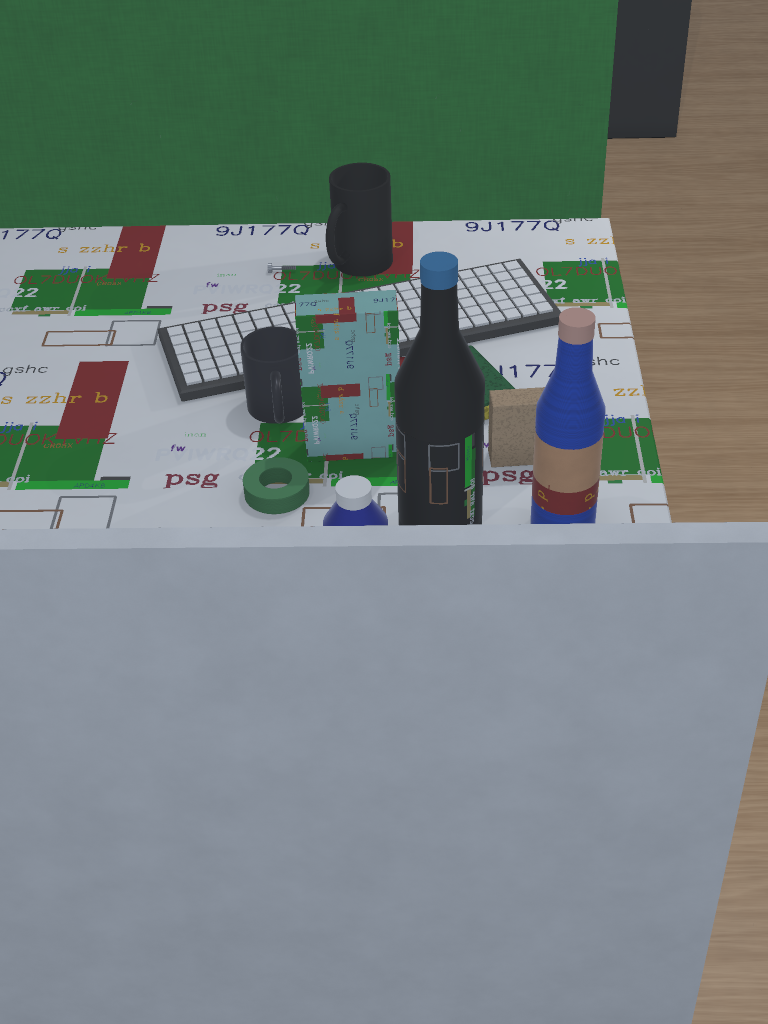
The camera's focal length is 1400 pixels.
**Roughly how long would you say the mug at (360, 219) is?**
About 0.13 metres.

**Between the box at (512, 426) and the mug at (360, 219), what's closest to the camera?**
The box.

**Find the distance between the box at (512, 426) and the bottle at (439, 410).**
About 0.21 metres.

